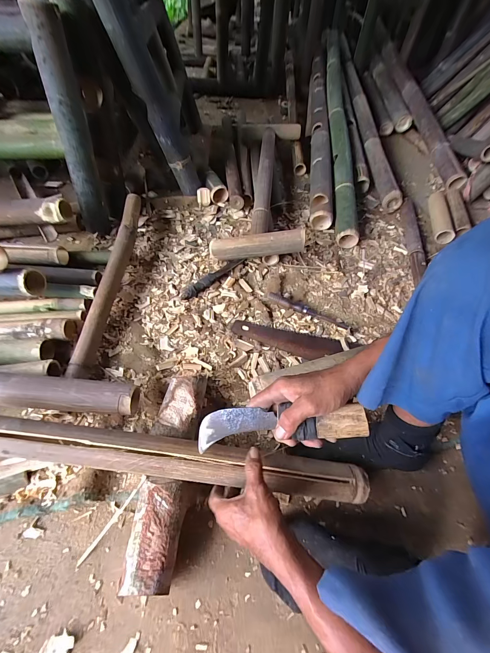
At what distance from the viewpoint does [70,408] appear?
493mm

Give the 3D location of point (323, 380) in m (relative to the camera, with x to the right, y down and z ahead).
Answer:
(0.101, 0.069, 0.366)

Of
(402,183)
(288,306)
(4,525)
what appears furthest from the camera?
(402,183)

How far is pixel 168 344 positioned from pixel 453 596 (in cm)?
59.8

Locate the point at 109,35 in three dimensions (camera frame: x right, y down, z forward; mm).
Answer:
(-329, -707, 691)

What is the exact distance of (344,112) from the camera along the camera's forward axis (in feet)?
3.974

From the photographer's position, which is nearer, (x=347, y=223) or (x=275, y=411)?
(x=275, y=411)

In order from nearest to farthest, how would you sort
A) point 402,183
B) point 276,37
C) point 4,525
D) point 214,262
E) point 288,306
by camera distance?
point 4,525 → point 288,306 → point 214,262 → point 402,183 → point 276,37

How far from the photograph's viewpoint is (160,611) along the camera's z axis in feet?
1.332

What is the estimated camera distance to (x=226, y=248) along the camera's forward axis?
29.86 inches

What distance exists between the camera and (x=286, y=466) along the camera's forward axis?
0.455m

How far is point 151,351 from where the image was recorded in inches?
25.55

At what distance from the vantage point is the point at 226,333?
687mm

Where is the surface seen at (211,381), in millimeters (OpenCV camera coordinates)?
(-72, 118, 614)

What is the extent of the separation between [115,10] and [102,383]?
848 mm

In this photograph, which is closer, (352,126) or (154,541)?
(154,541)

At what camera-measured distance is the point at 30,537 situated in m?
0.448

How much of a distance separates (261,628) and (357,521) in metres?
0.209

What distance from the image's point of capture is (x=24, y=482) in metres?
0.484

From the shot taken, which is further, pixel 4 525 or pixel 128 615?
pixel 4 525

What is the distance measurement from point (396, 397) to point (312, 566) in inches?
8.59

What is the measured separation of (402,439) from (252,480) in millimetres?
239

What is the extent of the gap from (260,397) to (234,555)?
0.881ft
